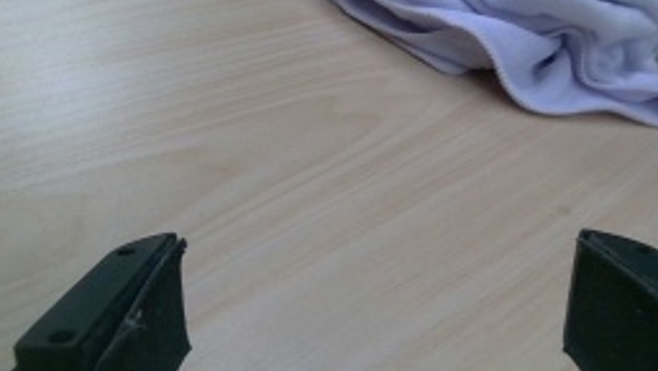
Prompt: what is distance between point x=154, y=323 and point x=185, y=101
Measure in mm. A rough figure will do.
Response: Just about 171 mm.

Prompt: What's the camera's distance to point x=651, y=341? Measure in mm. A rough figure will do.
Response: Looks like 76 mm.

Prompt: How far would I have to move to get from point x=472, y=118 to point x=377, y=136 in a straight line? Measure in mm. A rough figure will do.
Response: That's roughly 59 mm.

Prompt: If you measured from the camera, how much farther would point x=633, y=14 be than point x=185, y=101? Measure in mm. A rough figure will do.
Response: 73 mm farther.

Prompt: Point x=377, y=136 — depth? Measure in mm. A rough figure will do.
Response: Close to 253 mm.

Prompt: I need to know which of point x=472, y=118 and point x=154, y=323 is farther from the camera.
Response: Point x=472, y=118 is deeper.

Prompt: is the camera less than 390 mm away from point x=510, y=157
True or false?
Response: True

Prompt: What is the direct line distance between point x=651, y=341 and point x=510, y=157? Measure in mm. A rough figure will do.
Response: I'd say 200 mm.

